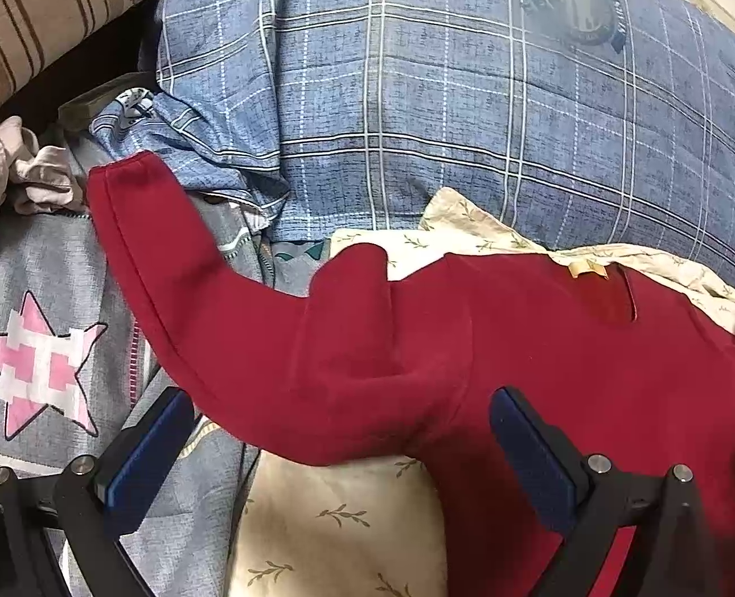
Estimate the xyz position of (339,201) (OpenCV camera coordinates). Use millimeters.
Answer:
(-29, -105, 367)

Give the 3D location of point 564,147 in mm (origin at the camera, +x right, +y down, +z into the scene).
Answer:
(216, -159, 310)

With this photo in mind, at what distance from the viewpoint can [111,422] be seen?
16.3 centimetres

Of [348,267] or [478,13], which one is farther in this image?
[478,13]

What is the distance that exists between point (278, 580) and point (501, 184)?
1.218 feet

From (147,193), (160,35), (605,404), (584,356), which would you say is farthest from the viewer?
(160,35)

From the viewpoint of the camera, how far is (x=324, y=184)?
0.355 m

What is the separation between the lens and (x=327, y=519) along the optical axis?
0.495 ft

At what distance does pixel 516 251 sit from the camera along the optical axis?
0.329 m

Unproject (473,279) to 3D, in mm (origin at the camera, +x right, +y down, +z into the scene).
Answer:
(87, -15, 276)

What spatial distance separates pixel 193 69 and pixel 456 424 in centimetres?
43.9

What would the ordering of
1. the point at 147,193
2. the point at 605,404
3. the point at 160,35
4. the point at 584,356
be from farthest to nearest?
the point at 160,35, the point at 147,193, the point at 584,356, the point at 605,404

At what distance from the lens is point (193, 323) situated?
0.756 ft

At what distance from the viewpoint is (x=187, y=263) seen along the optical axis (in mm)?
252

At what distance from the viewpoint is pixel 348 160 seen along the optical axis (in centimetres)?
34.0

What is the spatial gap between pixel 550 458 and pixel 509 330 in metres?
0.169

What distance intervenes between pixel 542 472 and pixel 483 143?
323 mm

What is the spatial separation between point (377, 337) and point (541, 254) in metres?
0.221

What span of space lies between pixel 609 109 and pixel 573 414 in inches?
13.33

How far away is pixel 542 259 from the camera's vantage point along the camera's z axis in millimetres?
314

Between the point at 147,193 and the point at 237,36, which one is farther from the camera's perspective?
the point at 237,36

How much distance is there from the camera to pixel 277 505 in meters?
0.158

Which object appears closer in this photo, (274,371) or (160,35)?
(274,371)
